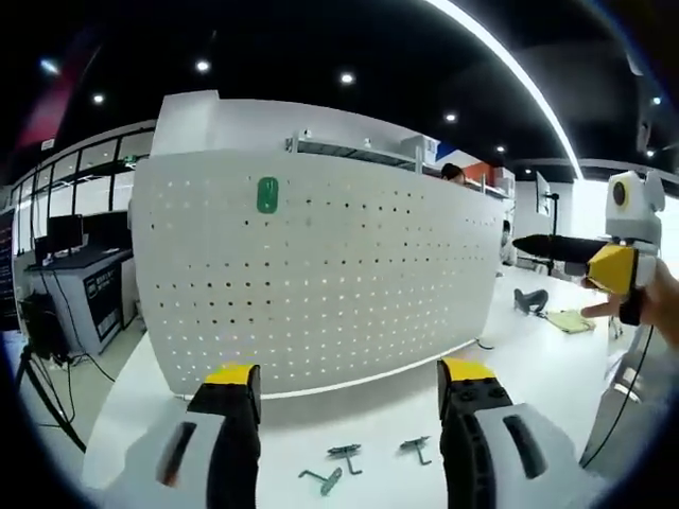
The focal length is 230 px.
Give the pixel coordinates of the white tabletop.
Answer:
[552, 366]

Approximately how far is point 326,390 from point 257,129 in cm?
282.0

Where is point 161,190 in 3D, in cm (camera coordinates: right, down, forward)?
(-22.4, -8.5, 19.7)

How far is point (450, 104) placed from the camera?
2.40 metres

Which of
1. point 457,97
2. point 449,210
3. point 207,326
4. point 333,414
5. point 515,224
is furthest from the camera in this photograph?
point 515,224

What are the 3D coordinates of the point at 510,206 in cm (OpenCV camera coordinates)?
(353.0, -113.8, 372.1)

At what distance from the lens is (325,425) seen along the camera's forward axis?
0.27 m

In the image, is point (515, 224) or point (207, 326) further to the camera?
point (515, 224)

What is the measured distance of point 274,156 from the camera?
24.5 centimetres

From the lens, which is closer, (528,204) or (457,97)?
(457,97)

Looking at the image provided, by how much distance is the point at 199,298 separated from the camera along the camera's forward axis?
24.3cm

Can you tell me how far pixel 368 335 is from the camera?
35.3 centimetres

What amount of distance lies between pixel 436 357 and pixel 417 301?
7.10 inches

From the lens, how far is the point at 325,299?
31.1 centimetres

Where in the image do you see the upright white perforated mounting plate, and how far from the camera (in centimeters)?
(328, 270), 30.3 centimeters

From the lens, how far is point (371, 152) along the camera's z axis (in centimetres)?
229.0

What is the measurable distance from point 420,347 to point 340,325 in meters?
0.20

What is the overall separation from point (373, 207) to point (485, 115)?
3.71 m

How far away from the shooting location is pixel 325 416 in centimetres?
28.4
